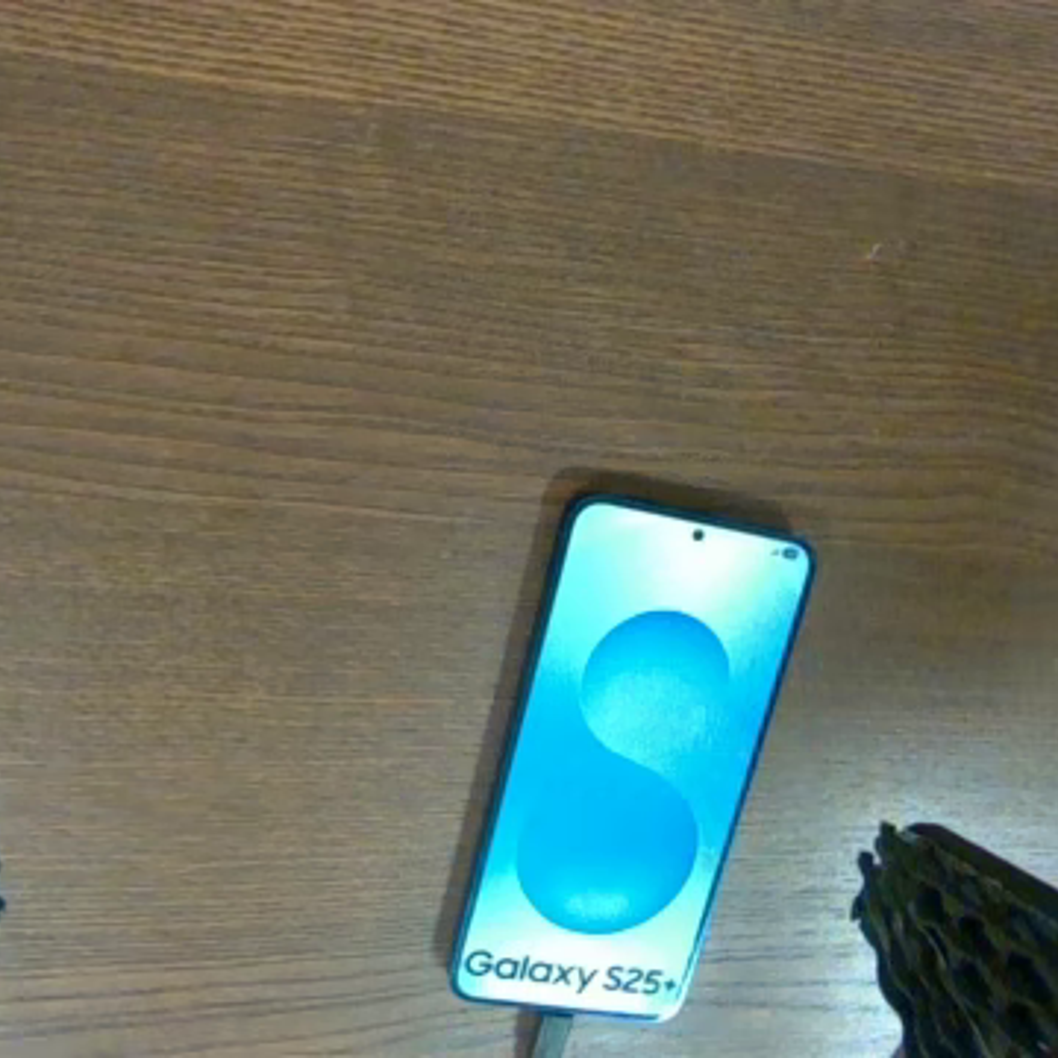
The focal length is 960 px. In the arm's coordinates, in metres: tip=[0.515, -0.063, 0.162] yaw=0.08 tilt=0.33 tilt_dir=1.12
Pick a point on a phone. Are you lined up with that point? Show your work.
Phone: at (671, 612)
Where the gripper would land: (340, 548)
Offset right in the image ≈ 0.092 m
Offset up in the image ≈ -0.018 m
Image right, in the arm's axes = (cos(yaw), sin(yaw)) = (cos(0.08), sin(0.08)) = (0.997, 0.080)
Image up, in the arm's axes = (-sin(yaw), cos(yaw)) = (-0.080, 0.997)
Move = offset right × image right + offset up × image up = 0.092 × (0.997, 0.080) + (-0.018) × (-0.080, 0.997) = (0.093, -0.011) m
Goal = tip + move = (0.515, -0.063) + (0.093, -0.011) = (0.608, -0.074) m
Distance to move = √(0.093² + (-0.011)²) = 0.094 m
Lined up (within 0.02 m)? 0.094 ≥ 0.02, so no
